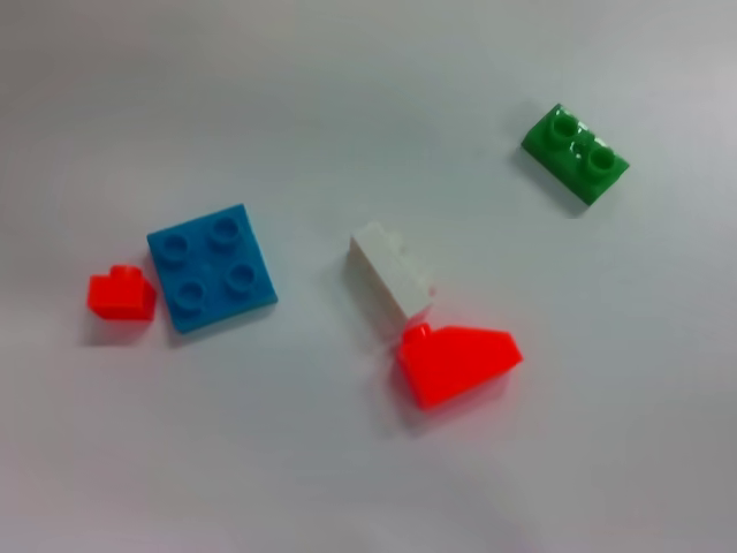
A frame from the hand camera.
- Along the viewing direction, how far away is the blue plate at (213,282)?
A. 329 mm
B. 210 mm
C. 134 mm
- B.
- i need the depth for point (350,54)
A. 242 mm
B. 125 mm
- A.
- Could you tell me how far apart the blue plate at (213,282) and point (533,263) really are?
A. 60 mm
B. 36 mm
C. 101 mm
D. 169 mm
- C.
- depth of point (379,356)
A. 216 mm
B. 448 mm
- A.
